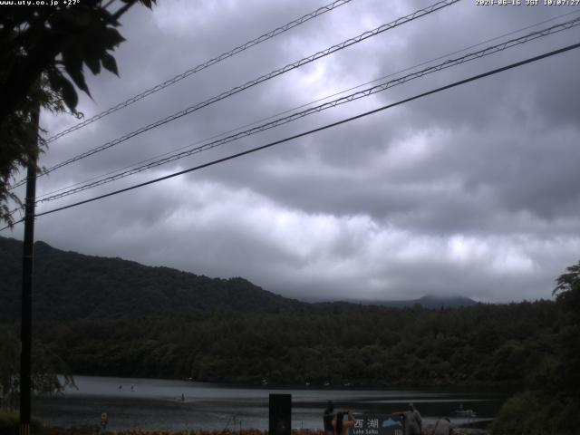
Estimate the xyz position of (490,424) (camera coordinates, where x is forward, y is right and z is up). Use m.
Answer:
(38.28, 9.69, -10.00)

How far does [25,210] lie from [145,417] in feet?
117

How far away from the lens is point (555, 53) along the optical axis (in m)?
10.5

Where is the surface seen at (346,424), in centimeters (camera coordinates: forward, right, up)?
(1789, 128, -467)

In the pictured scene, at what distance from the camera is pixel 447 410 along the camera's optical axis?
6241 centimetres

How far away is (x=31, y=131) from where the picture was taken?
9.79m

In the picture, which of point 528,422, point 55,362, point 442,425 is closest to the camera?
point 442,425

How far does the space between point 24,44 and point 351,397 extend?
250ft

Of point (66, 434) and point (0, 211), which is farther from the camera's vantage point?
point (66, 434)

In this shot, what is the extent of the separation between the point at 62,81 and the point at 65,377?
2206 cm

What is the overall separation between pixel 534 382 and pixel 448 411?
2849 centimetres

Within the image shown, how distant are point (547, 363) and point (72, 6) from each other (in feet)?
101

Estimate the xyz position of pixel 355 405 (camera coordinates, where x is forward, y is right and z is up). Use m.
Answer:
(63.41, 5.25, -15.04)

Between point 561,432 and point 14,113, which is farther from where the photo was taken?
point 561,432

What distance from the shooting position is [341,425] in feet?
59.2

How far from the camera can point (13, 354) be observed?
22.7 meters

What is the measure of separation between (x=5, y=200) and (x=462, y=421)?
42.5 meters

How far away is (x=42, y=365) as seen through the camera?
24.5 meters

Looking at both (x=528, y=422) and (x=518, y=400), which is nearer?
(x=528, y=422)

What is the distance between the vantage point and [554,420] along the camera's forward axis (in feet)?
91.5

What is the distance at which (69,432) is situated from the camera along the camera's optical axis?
72.8ft

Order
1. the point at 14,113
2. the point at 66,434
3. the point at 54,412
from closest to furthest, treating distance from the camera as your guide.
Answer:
the point at 14,113
the point at 66,434
the point at 54,412

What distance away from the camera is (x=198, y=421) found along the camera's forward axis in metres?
46.8
